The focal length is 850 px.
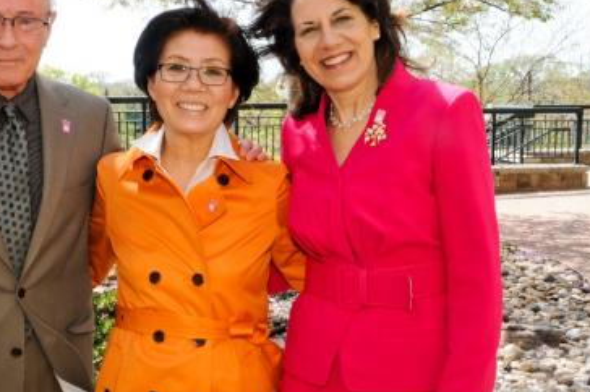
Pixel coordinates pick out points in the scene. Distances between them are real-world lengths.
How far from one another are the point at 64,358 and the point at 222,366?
2.01 ft

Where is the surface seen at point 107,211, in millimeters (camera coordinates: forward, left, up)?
(2466, 548, -45)

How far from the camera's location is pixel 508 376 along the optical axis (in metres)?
5.69

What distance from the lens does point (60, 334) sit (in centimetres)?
257

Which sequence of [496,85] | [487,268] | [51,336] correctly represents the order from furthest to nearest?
[496,85], [51,336], [487,268]

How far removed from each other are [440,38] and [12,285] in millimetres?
8585

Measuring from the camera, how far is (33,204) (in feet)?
8.22

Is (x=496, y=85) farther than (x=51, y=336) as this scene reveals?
Yes

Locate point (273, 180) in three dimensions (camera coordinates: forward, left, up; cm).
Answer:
(243, 6, 4)

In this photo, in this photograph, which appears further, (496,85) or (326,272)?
(496,85)

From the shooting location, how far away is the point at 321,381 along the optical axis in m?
2.22

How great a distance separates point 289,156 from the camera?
8.19 ft

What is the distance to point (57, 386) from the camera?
262 cm

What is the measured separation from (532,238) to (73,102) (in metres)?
8.93

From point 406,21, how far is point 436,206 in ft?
2.14

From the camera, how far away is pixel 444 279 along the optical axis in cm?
221

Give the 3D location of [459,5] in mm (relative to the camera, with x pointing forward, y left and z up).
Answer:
(9605, -1780, 2072)

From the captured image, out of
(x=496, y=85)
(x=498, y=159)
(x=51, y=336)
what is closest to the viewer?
(x=51, y=336)

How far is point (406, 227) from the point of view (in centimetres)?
218

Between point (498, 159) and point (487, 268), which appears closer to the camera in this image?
point (487, 268)

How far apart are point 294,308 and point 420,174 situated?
1.83ft

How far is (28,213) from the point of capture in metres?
2.50

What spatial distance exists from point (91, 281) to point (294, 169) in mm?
847
